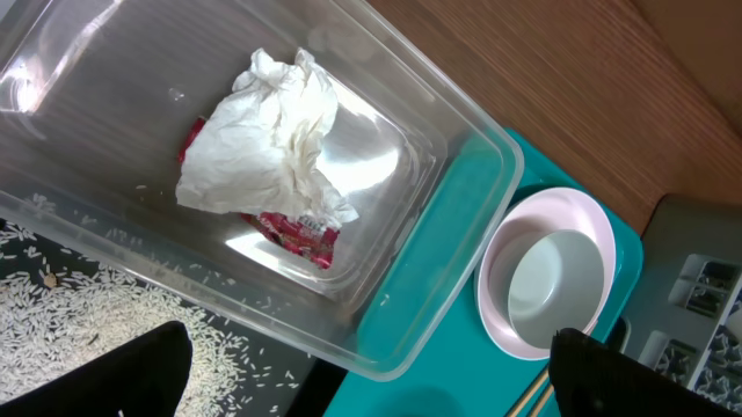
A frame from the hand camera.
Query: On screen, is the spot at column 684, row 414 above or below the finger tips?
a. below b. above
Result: a
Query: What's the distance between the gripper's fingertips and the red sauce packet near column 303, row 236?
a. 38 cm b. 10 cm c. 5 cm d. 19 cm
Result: d
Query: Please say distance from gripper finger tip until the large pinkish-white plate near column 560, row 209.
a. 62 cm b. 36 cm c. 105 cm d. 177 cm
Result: b
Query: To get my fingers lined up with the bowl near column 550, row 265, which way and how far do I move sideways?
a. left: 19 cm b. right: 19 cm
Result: b
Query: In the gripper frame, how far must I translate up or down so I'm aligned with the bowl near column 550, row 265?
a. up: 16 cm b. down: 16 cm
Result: b
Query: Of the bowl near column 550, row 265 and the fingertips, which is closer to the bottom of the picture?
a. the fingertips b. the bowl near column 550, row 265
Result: a
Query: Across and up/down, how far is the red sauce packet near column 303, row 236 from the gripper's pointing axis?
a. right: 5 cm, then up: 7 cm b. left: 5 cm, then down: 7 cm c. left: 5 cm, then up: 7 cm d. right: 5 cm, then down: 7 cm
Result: b
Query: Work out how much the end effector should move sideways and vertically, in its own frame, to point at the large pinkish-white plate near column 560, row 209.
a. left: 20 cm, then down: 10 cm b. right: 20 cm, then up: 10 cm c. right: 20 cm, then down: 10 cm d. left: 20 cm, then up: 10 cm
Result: c
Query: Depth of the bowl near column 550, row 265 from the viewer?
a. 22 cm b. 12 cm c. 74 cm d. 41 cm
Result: d
